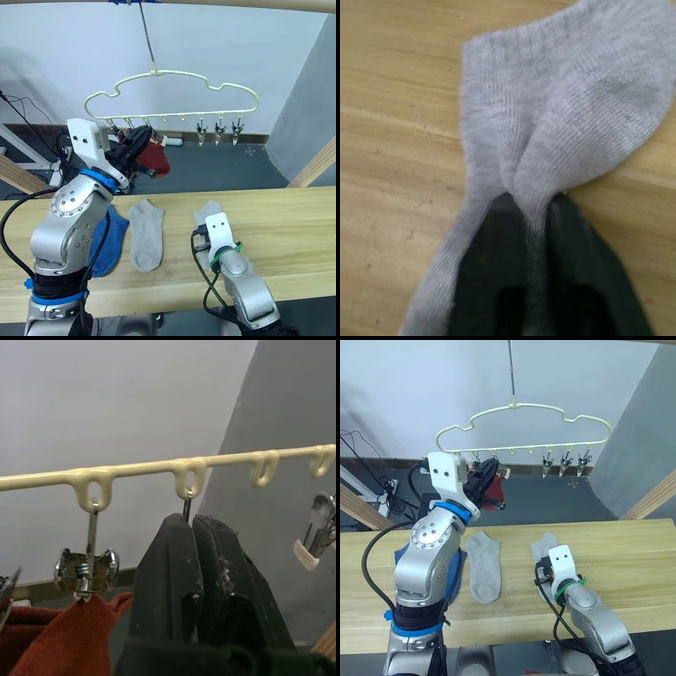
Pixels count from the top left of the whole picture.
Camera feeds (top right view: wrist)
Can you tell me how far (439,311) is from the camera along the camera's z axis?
8.2 cm

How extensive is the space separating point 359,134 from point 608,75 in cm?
10.0

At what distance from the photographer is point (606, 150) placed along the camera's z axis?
0.092 m

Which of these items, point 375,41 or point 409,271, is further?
point 375,41

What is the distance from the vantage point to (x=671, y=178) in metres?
0.103

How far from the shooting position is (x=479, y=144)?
0.339 feet

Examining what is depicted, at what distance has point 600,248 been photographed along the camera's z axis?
0.068 m

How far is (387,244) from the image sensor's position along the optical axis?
10.5 centimetres

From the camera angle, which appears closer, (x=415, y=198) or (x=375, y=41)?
(x=415, y=198)

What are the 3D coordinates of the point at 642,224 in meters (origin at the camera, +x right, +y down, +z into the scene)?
(0.047, 0.020, 0.099)

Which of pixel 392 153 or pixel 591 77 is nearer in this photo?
pixel 591 77

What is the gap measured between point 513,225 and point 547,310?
0.025 m

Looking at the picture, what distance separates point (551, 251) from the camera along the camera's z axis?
0.071 metres

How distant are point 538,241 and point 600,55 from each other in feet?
0.218

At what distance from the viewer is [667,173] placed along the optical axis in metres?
0.103

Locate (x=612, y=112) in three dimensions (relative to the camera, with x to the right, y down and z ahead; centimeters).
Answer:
(3.4, -1.8, 9.2)

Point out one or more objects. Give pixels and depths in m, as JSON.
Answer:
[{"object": "grey sock", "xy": [575, 105], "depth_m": 0.089}]

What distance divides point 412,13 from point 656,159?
0.126 m
